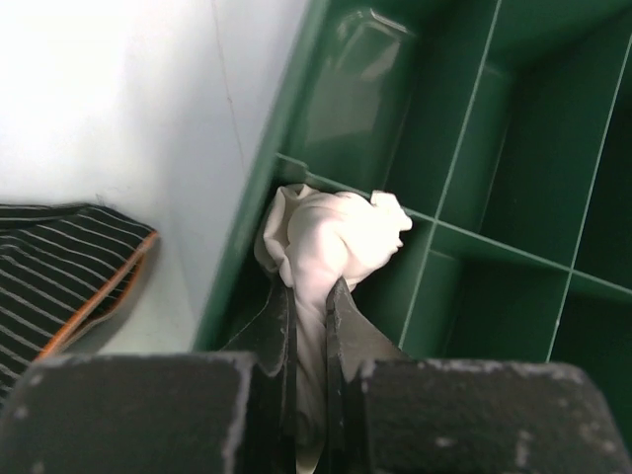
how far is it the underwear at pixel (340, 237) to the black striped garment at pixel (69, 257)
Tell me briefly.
10.8 centimeters

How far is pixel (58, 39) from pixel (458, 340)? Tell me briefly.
Best guess: 23.8 centimeters.

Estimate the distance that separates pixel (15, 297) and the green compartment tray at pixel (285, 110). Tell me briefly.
They're about 11.9 centimeters apart.

